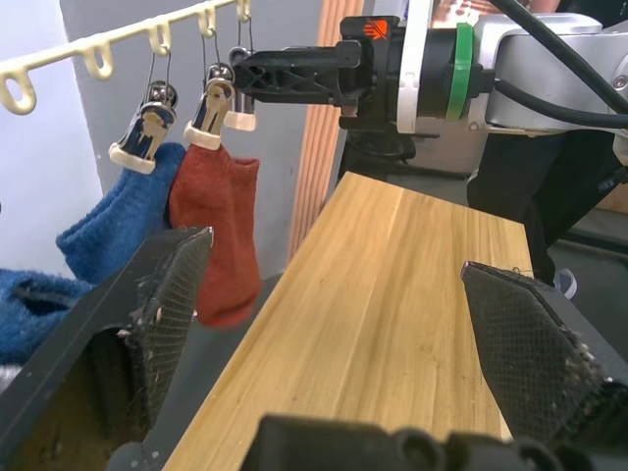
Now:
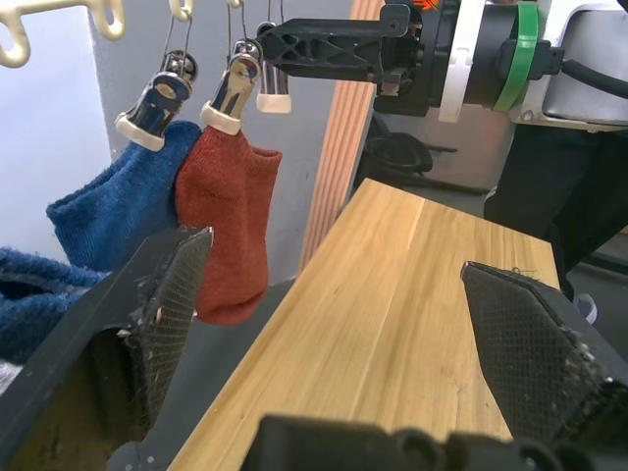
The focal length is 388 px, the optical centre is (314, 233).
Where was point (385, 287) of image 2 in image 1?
[367, 275]
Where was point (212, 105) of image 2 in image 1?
[193, 125]
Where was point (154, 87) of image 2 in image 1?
[142, 117]
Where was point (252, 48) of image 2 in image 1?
[224, 70]
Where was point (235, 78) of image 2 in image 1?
[212, 99]
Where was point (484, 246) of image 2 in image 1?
[460, 231]
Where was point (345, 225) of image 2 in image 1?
[328, 218]
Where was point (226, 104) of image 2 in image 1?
[207, 123]
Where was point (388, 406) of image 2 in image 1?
[372, 384]
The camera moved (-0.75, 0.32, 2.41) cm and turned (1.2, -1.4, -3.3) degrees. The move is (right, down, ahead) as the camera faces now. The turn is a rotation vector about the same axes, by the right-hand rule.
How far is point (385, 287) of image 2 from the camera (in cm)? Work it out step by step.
In image 1: (367, 275)
Lens distortion: small
Without the rotation = (367, 275) rotated by (-1.2, 1.4, 3.3) degrees = (374, 287)
Shift in x = 374 − 385 = -11 px
Pixels from centre = 374 − 314 = 60 px
Depth = (focal length × move right − pixels from centre × move ahead) ÷ shift = (388 × (-0.75) − 60 × 2.41) ÷ (-11) = (-291 − 144.6) ÷ (-11) = -435.6 ÷ (-11) = 39.6 cm
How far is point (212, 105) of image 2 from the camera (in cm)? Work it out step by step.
In image 1: (193, 125)
Lens distortion: small
Without the rotation = (193, 125) rotated by (-1.2, 1.4, 3.3) degrees = (210, 128)
Shift in y = 128 − 105 = 23 px
Pixels from centre = 128 − 233 = -105 px
Depth = (focal length × move down − pixels from centre × move ahead) ÷ shift = (388 × 0.32 − (-105) × 2.41) ÷ 23 = (124.16 − (-253.05)) ÷ 23 = 377.21 ÷ 23 = 16.4 cm
